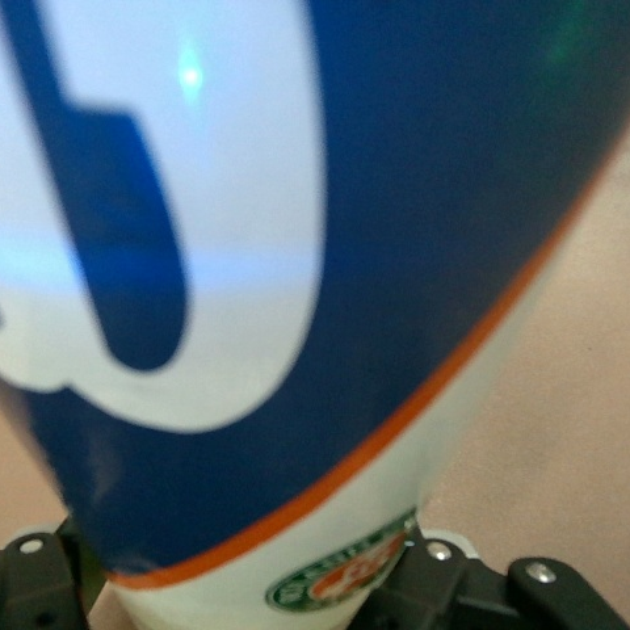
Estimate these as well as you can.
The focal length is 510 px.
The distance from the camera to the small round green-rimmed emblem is 3.3in.
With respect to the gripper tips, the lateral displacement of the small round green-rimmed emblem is 0.7in right.
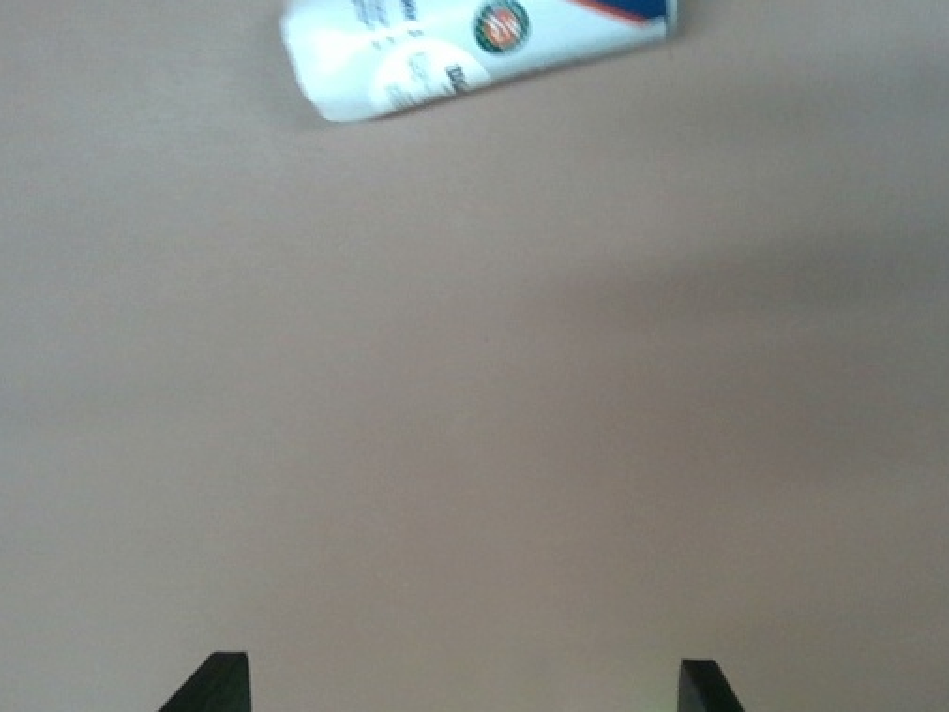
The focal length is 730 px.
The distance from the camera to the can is 15.2in.
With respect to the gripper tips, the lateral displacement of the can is 2.3in left.
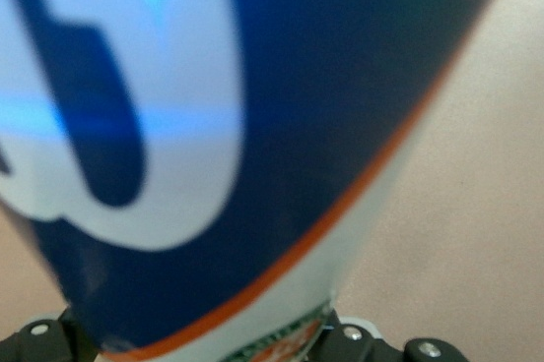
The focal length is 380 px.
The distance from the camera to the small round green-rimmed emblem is 3.0in.
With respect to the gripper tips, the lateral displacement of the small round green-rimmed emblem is 0.7in right.
